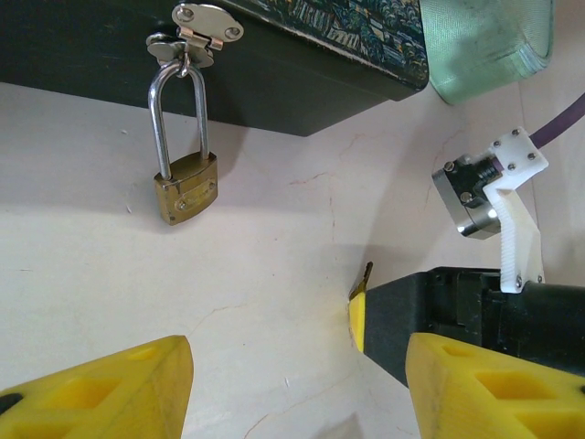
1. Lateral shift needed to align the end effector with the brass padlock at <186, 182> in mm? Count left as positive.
+48
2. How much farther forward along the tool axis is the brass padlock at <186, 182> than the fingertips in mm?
77
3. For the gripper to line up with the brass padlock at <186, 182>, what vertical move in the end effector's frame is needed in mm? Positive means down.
-19
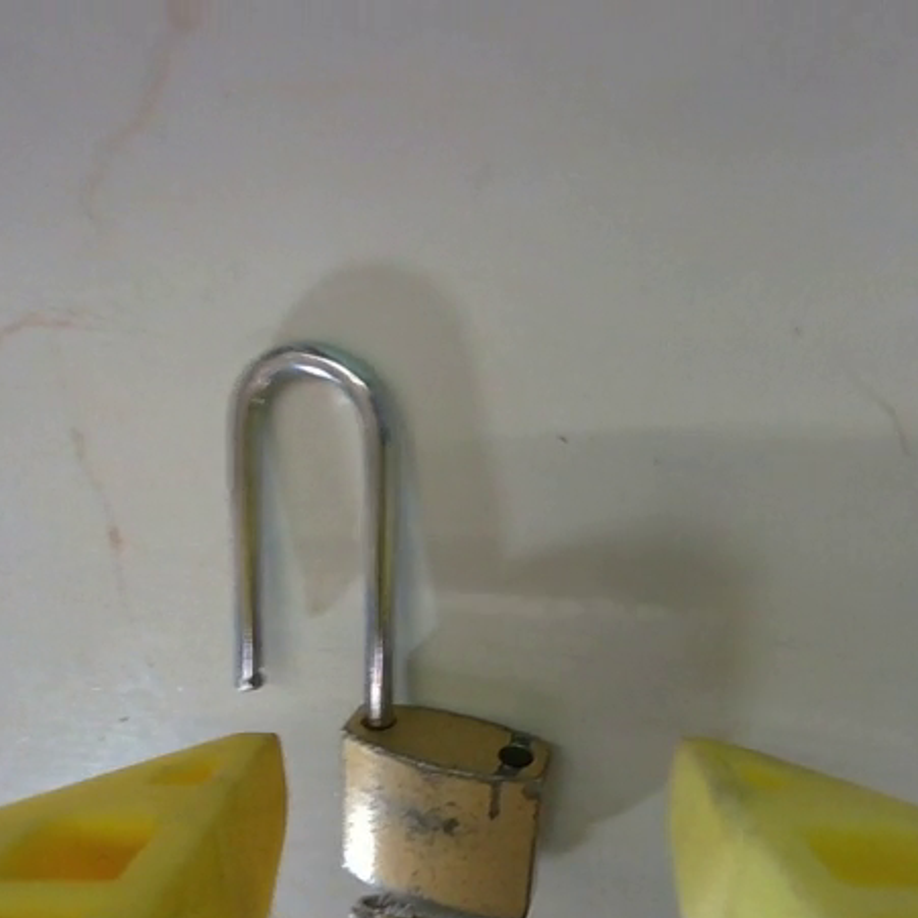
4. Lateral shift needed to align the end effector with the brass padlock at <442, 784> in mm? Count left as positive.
+5
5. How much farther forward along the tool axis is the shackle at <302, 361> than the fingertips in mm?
32
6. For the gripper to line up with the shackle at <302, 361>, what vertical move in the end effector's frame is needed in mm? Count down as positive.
-40
